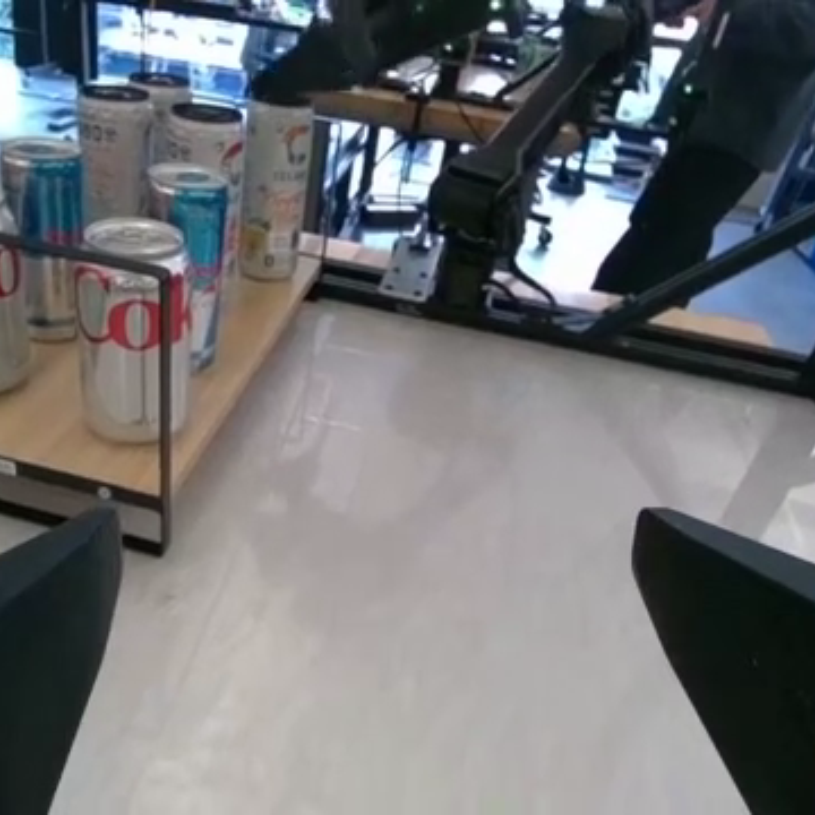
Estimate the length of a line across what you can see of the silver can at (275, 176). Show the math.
Physical size ~ 15.1 cm
Opposite edges: (268, 280), (281, 104)
Size in the image = sqrt((281 - 268)**2 + (280 - 104)**2) = 176 px
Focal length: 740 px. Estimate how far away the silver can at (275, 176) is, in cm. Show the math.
Depth = focal length * physical size / size in the image = 740 * 15.1 / 176 = 63.5 cm
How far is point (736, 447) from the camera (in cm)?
62.7
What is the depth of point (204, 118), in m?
0.514
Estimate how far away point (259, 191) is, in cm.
62.0
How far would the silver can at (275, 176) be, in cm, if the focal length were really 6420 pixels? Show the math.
Depth = focal length * physical size / size in the image = 6420 * 15.1 / 176 = 550.8 cm
